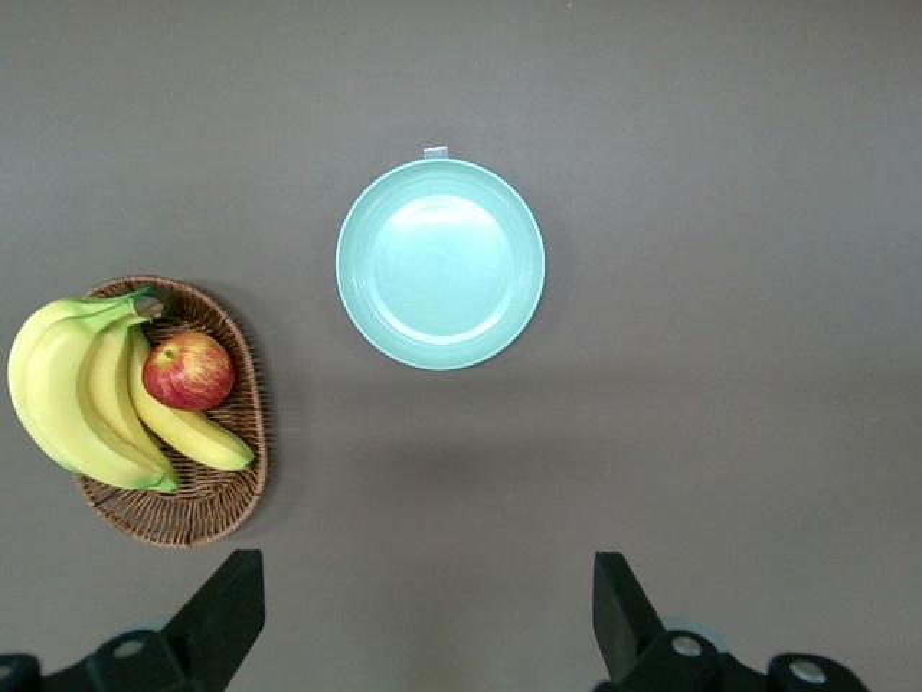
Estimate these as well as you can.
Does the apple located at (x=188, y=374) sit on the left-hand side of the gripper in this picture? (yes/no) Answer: Yes
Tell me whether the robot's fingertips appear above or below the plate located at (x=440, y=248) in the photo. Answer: Below
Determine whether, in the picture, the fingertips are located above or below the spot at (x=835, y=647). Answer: Above
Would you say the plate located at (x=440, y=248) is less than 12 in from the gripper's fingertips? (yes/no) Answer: No
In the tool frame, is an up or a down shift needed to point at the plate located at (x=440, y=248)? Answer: Up
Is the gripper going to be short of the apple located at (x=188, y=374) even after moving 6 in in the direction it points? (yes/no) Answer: Yes
